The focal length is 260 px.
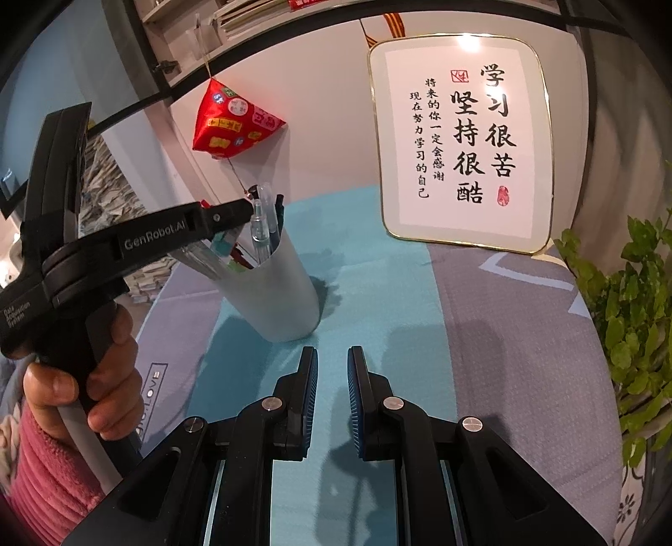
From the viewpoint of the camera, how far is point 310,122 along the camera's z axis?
0.492 metres

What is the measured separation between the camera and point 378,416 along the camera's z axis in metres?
0.074

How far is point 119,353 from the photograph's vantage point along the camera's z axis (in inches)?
3.82

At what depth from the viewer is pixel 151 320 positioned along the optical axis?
13.23 inches

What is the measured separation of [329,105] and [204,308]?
0.470 metres

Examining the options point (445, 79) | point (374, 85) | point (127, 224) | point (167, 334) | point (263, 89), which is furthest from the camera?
point (263, 89)

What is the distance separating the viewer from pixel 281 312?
0.693 ft

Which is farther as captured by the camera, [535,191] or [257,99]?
[257,99]

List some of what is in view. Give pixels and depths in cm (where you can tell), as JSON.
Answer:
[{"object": "pale grey cylindrical pen cup", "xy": [276, 289], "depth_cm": 19.5}, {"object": "gold-rimmed white calligraphy plaque", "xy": [462, 142], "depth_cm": 20.6}, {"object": "leafy green plant", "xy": [633, 286]}, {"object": "red fabric pyramid ornament", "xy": [231, 122], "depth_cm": 40.4}, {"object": "pink fleece sleeve", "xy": [38, 474]}]

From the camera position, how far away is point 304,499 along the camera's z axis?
0.139m

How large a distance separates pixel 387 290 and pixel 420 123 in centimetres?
17.8

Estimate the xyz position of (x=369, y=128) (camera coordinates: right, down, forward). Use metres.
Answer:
(0.077, -0.346, 0.487)

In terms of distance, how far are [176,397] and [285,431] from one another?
241mm

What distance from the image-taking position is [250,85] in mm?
423

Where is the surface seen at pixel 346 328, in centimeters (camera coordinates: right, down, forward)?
(1.2, 3.7, 23.3)

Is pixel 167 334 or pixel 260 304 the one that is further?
pixel 167 334

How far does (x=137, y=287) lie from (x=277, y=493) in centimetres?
161.3

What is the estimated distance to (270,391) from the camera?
0.690 feet
